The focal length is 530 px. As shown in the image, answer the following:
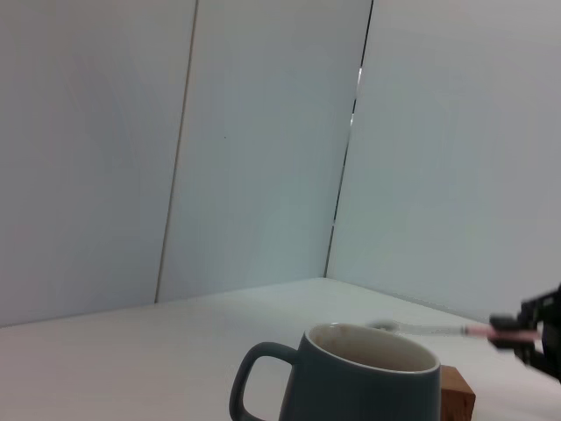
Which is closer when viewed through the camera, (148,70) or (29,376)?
(29,376)

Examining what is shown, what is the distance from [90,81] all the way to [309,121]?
0.411 m

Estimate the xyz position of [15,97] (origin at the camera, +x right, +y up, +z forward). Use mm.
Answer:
(-224, 100, 467)

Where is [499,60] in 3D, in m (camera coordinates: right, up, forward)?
(0.352, 0.238, 0.846)

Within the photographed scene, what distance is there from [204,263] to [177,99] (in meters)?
0.220

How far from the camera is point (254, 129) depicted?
0.744 metres

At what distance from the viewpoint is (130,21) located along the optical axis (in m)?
0.545

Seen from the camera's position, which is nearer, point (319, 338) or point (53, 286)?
point (319, 338)

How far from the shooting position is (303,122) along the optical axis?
33.22 inches

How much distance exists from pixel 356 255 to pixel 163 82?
0.522 m

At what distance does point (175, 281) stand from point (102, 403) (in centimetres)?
28.8

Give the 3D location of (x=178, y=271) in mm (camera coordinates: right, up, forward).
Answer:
(-121, -74, 670)

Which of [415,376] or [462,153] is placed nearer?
[415,376]

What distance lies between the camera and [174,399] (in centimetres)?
41.1

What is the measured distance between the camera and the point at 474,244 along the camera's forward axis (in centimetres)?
86.3

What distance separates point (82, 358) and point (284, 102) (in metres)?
0.473

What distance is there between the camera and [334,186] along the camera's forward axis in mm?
970

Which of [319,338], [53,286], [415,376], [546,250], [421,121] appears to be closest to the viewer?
[415,376]

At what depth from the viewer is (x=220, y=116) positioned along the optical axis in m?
0.680

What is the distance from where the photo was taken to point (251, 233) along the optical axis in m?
0.783

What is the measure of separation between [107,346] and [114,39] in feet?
0.975

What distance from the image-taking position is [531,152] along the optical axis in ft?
2.688

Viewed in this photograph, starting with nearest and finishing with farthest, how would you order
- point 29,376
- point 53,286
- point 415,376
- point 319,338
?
point 415,376 → point 319,338 → point 29,376 → point 53,286
